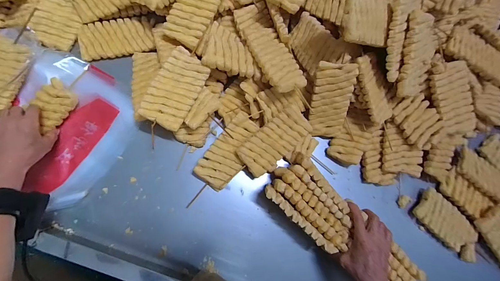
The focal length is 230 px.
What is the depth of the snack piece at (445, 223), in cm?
51.5
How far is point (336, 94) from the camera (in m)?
0.46
